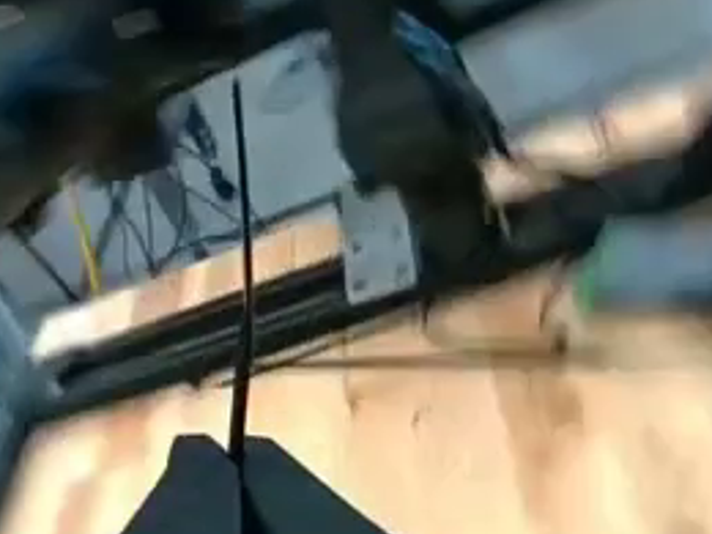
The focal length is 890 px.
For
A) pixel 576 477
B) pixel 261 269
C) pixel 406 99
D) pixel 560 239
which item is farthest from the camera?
pixel 261 269

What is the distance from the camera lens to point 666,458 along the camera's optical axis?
0.463 m

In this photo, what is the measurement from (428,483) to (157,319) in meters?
0.350

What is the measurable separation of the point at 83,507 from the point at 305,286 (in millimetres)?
242

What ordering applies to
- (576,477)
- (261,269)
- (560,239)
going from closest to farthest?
(576,477)
(560,239)
(261,269)

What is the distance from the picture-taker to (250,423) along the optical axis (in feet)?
2.013

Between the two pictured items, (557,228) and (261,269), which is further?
(261,269)

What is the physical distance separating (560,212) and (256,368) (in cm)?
23.6

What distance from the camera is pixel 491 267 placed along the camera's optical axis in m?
0.632

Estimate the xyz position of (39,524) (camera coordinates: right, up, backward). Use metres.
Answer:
(-0.228, -0.187, -0.604)

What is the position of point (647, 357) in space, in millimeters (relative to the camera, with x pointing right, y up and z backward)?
(155, -51, -527)

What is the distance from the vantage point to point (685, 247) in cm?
56.3

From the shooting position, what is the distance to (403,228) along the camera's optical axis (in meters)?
0.698

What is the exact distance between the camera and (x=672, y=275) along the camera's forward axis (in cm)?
55.2

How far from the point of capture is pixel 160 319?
0.772m

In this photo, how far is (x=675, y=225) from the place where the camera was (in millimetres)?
590

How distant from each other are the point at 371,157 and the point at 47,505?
0.341 meters

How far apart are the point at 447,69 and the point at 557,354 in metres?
0.190

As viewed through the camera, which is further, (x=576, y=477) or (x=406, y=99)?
(x=406, y=99)

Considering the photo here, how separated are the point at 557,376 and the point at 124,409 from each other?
13.30 inches

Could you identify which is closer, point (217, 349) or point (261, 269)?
point (217, 349)

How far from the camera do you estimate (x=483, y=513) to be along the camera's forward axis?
47.3 centimetres

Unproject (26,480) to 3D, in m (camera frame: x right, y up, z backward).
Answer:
(-0.260, -0.169, -0.662)
